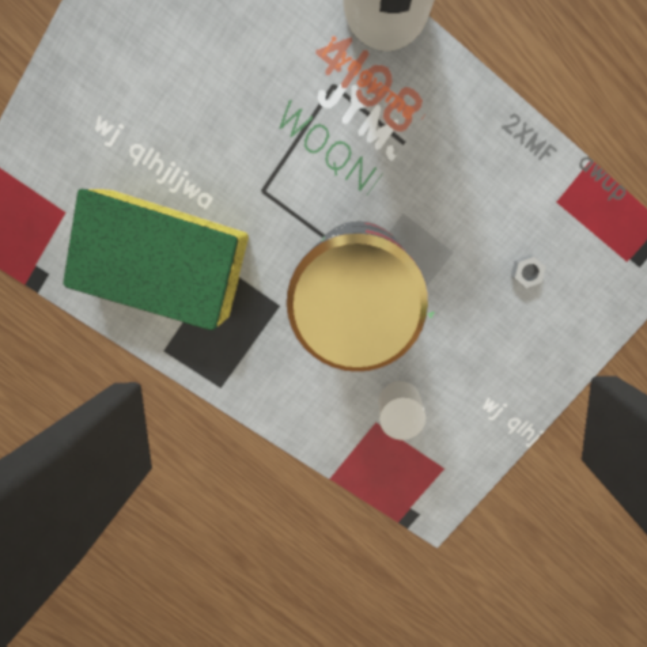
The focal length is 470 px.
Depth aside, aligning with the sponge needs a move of 13.0 cm left and 1.3 cm up.
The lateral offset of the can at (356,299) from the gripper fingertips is 0.3 cm left.
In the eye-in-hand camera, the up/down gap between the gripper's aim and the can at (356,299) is 0.4 cm up.
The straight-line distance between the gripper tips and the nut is 26.1 cm.
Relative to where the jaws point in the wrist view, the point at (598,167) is 6.9 cm up.
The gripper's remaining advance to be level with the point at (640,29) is 23.7 cm.
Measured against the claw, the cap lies right.
